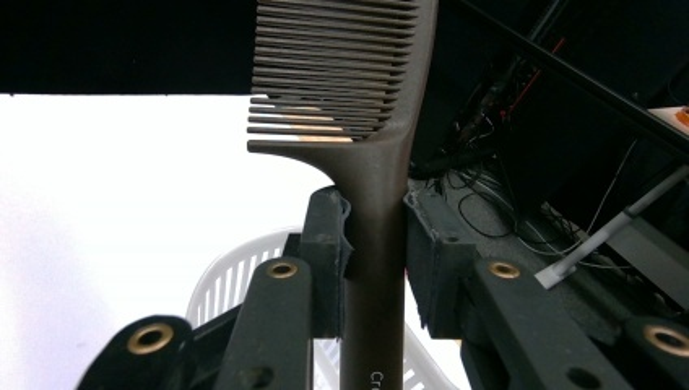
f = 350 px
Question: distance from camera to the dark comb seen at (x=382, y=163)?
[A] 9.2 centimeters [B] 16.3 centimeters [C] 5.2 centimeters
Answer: A

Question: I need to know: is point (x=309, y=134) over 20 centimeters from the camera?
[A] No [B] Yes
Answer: A

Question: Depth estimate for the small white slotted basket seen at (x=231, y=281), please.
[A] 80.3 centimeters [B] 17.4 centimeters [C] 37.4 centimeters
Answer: B

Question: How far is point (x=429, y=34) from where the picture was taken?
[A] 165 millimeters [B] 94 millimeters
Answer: B

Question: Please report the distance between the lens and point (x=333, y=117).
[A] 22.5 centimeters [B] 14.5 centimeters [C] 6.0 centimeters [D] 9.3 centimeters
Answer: D

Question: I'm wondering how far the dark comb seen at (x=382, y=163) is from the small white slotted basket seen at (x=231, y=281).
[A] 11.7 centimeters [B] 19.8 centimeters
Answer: A

